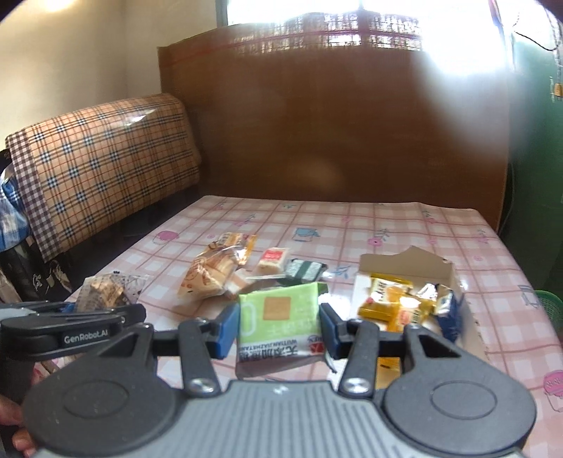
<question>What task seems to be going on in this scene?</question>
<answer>A gripper seems to be picking up packets and sorting them into a box.</answer>
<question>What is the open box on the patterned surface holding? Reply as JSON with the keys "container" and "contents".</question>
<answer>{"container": "open box", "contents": "colourful packets"}</answer>
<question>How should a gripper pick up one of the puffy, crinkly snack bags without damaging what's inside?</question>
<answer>Grip it gently by a sealed edge so the contents aren't crushed.</answer>
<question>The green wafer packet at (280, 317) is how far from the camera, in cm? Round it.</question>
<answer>12 cm</answer>
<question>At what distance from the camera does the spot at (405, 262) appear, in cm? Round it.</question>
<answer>37 cm</answer>
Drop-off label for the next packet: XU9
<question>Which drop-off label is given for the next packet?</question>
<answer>The next packet's drop-off label is XU9.</answer>
